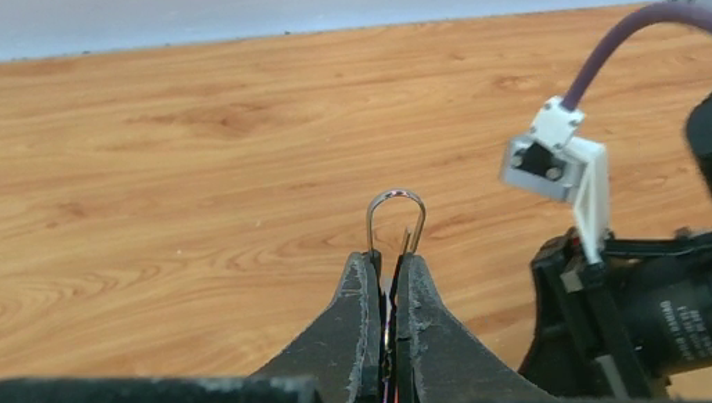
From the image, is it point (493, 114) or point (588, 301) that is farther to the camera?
point (493, 114)

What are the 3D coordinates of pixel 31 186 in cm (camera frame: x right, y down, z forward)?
(-26.4, -1.3, 50.4)

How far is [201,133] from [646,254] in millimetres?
414

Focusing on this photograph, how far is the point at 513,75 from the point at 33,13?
520mm

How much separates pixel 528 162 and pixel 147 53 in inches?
20.13

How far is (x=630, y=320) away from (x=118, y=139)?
1.510 ft

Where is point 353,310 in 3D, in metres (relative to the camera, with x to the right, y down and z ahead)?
(0.000, 0.019, 0.103)

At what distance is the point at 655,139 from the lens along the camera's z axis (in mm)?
610

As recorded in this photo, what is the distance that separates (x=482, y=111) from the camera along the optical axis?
0.623 metres

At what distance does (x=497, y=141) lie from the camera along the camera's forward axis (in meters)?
0.587

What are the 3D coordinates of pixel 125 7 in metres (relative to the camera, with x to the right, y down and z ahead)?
(-0.249, -0.211, 0.663)

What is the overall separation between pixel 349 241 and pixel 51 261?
0.717ft

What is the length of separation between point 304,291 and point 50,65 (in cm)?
39.4

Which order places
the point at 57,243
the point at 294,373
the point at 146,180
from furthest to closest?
the point at 146,180 > the point at 57,243 > the point at 294,373

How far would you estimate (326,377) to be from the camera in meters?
0.076

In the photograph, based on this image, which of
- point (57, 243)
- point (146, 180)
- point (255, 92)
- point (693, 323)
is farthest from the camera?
point (255, 92)

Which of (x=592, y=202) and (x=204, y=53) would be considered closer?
(x=592, y=202)

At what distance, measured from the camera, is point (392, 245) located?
479 mm

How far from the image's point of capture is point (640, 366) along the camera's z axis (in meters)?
0.258

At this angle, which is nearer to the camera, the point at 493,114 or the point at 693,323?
the point at 693,323

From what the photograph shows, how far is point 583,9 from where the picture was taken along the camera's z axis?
0.825m

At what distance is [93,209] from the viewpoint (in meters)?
0.489

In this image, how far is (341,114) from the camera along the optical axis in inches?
23.77
